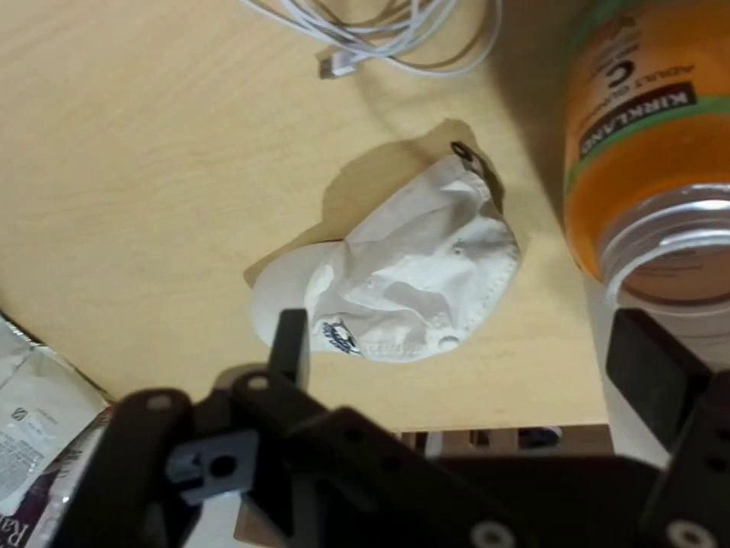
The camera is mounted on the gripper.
Operator: Which has the lower depth value, pixel (390, 175) or pixel (201, 352)?
Robot: pixel (390, 175)
Operator: Which has the lower depth value, pixel (494, 460) or pixel (147, 65)?
Robot: pixel (494, 460)
Operator: Which has the lower depth value, pixel (308, 424) or pixel (187, 279)?
Robot: pixel (308, 424)
Operator: Camera-to-pixel (723, 307) range?
Robot: ~21.2 cm
Operator: How far off is pixel (390, 175) from pixel (723, 307)?
Robot: ~25.5 cm
Operator: Length of the straight line joining pixel (494, 460) and pixel (308, 424)?
Robot: ~3.3 cm
Operator: Distance between pixel (147, 65) and pixel (187, 279) please
Robot: ~25.5 cm
